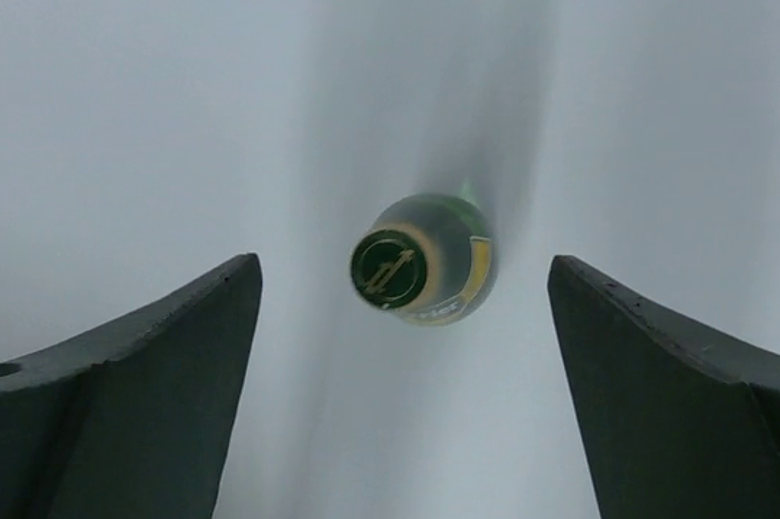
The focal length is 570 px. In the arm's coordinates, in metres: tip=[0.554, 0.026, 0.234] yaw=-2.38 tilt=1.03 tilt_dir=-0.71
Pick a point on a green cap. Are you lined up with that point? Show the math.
Green cap: pixel (387, 263)
Going straight down, the gripper lands at: (417, 266)
Offset right in the picture ≈ -0.009 m
Offset up in the picture ≈ 0.000 m
Picture right, in the arm's axes = (cos(yaw), sin(yaw)) = (cos(-2.38), sin(-2.38)) = (-0.724, -0.690)
Picture up, in the arm's axes = (-sin(yaw), cos(yaw)) = (0.690, -0.724)
Move = offset right × picture right + offset up × picture up = -0.009 × (-0.724, -0.690) + 0.000 × (0.690, -0.724) = (0.007, 0.006) m
Target = tip + move = (0.554, 0.026) + (0.007, 0.006) = (0.561, 0.032) m
Length of the move = √(0.007² + 0.006²) = 0.009 m
Lined up (within 0.02 m)? 0.009 < 0.02, so yes
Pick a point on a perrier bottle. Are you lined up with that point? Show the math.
Perrier bottle: pixel (422, 266)
Going straight down, the gripper lands at: (417, 266)
Offset right in the picture ≈ 0.001 m
Offset up in the picture ≈ 0.000 m
Picture right, in the arm's axes = (cos(yaw), sin(yaw)) = (cos(-2.38), sin(-2.38)) = (-0.724, -0.690)
Picture up, in the arm's axes = (-sin(yaw), cos(yaw)) = (0.690, -0.724)
Move = offset right × picture right + offset up × picture up = 0.001 × (-0.724, -0.690) + 0.000 × (0.690, -0.724) = (-0.001, -0.001) m
Target = tip + move = (0.554, 0.026) + (-0.001, -0.001) = (0.553, 0.025) m
Length of the move = √((-0.001)² + (-0.001)²) = 0.001 m
Lined up (within 0.02 m)? 0.001 < 0.02, so yes
